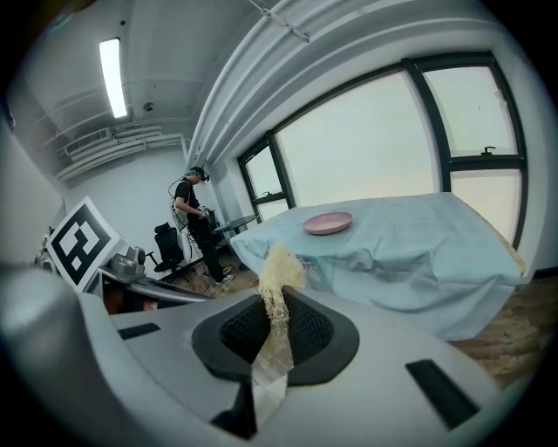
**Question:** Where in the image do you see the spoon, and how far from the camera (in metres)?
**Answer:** This image doesn't seem to have a spoon in it.

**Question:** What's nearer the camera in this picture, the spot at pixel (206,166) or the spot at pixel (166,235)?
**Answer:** It's the spot at pixel (166,235).

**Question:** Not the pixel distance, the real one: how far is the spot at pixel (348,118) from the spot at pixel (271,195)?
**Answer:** That's roughly 1.40 m.

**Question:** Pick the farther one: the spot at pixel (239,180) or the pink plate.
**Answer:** The farther one is the spot at pixel (239,180).

